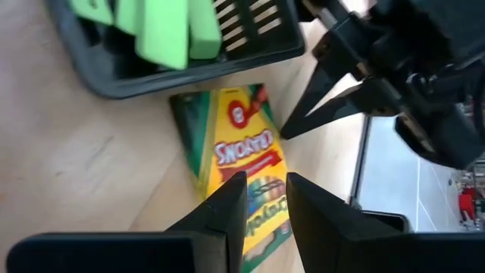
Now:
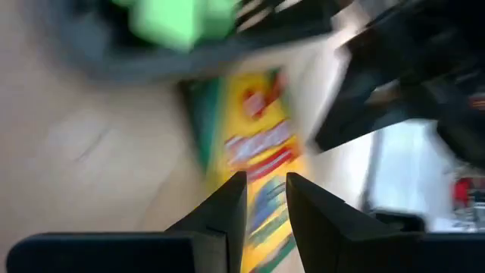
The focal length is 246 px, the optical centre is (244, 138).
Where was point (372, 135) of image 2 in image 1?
[358, 140]
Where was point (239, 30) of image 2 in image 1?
[228, 50]
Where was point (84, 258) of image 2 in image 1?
on the gripper
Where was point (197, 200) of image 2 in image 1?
[189, 201]
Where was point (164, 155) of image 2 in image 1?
[159, 161]
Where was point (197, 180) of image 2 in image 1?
[189, 182]
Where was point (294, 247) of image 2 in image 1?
[282, 245]
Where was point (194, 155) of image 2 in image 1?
[186, 161]
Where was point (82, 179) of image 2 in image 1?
[88, 181]
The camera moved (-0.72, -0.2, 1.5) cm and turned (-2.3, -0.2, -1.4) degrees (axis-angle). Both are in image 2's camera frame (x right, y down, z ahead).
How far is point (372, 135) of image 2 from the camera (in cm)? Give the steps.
Match in image 1: (358, 140)
Lens distortion: small
Corrected for the turn = (358, 140) rotated by (2.3, 0.2, 1.4) degrees = (359, 133)
Shift in x = 359 - 372 = -13 px
Pixels from centre = 359 - 244 = 115 px
Depth = (focal length * move right - pixels from centre * move ahead) / shift = (246 * (-0.72) - 115 * 1.5) / (-13) = (-177.12 - 172.5) / (-13) = -349.62 / (-13) = 26.9 cm
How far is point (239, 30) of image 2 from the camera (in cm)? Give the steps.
Match in image 1: (228, 50)
Lens distortion: small
Corrected for the turn = (228, 50) rotated by (2.3, 0.2, 1.4) degrees = (231, 38)
Shift in x = 231 - 239 = -8 px, too small to triangulate
Estimated depth ≈ 12.9 cm
